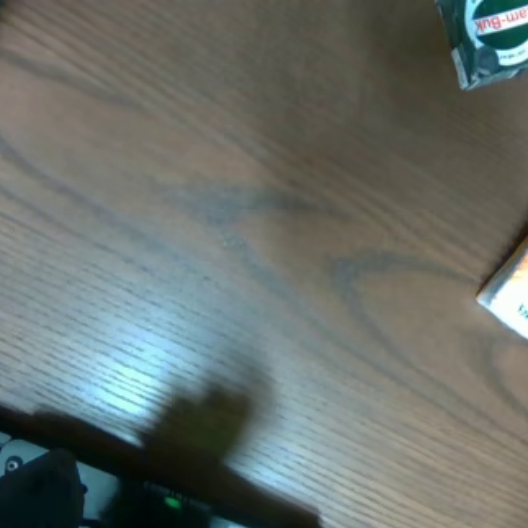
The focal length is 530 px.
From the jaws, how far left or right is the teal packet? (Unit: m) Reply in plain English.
Compared with the fingertips, the teal packet sits off to the side by 0.106 m to the right.
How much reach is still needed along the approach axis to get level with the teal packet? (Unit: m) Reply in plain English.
Along the gripper's pointing direction, the teal packet lies ahead of the fingertips by 0.288 m.
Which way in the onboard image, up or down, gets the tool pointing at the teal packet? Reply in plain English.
In my own camera frame, to point at the teal packet I have to go up.
